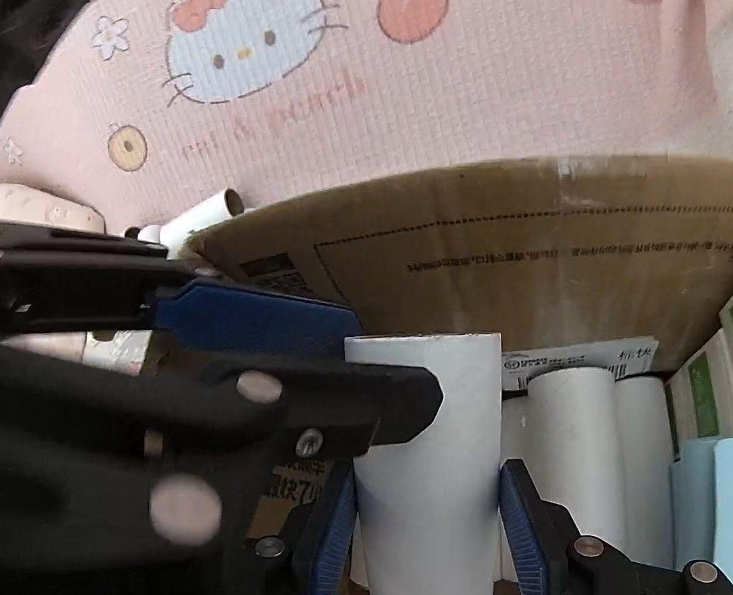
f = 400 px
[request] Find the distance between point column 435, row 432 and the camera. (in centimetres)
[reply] Around 9.5 cm.
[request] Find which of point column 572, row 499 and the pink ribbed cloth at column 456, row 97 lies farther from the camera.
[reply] The pink ribbed cloth at column 456, row 97.
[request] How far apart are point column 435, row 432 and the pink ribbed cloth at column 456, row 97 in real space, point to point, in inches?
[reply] Around 12.7 in.
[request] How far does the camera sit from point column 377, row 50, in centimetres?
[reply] Around 32.5 cm.
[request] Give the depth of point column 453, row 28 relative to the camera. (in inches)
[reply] Around 11.4 in.
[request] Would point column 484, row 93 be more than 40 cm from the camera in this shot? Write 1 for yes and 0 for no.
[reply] 0
